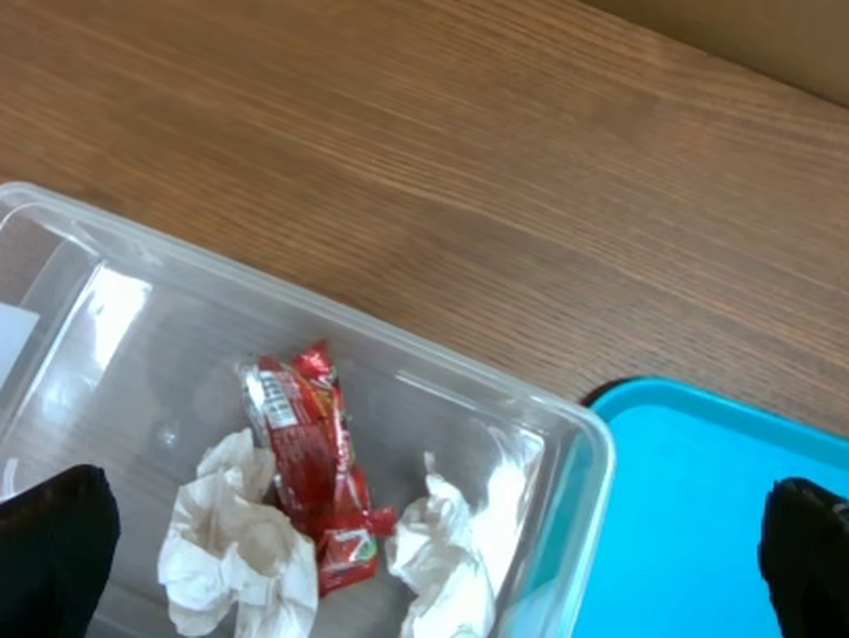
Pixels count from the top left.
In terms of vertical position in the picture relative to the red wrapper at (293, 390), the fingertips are further down.
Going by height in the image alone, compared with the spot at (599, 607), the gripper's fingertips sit higher.
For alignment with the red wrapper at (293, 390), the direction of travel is left.
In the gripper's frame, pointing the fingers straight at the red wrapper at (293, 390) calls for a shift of 8 centimetres left and 15 centimetres down.
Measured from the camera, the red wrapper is 36 centimetres away.
